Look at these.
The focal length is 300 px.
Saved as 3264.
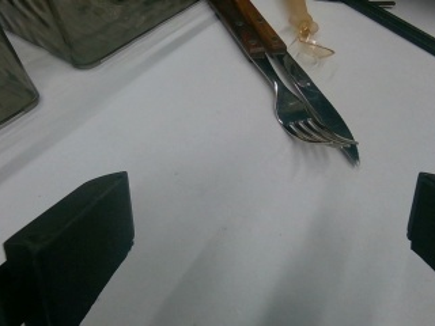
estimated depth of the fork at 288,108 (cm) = 19
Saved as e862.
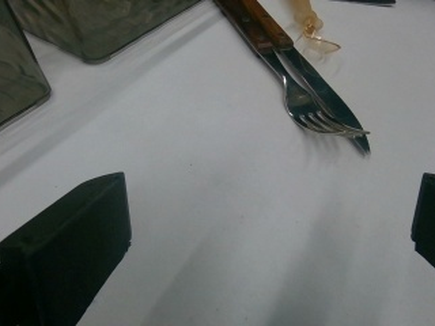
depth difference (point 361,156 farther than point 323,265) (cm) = 4
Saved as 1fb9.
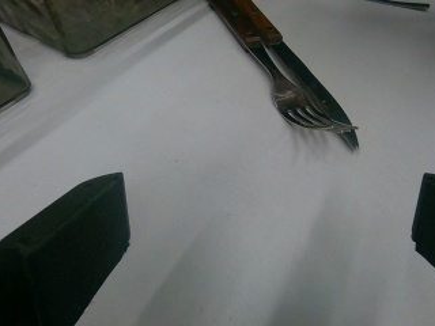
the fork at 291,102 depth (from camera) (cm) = 18
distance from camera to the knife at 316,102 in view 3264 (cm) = 19
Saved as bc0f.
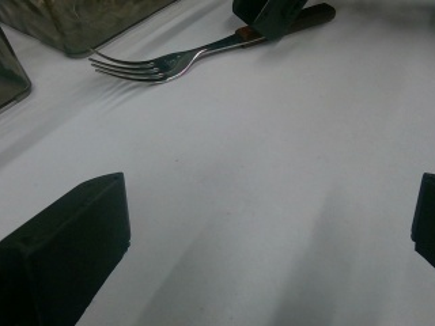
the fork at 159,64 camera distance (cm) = 20
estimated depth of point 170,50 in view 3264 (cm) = 22
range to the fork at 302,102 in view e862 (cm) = 19
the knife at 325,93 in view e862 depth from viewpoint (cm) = 19
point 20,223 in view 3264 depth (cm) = 14
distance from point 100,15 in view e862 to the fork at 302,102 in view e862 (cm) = 14
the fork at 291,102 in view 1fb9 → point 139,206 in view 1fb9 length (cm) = 11
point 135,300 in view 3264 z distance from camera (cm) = 12
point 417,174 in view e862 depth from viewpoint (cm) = 16
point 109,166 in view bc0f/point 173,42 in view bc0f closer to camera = point 109,166 in view bc0f
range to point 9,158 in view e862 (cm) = 16
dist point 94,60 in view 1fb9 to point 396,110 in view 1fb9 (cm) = 20
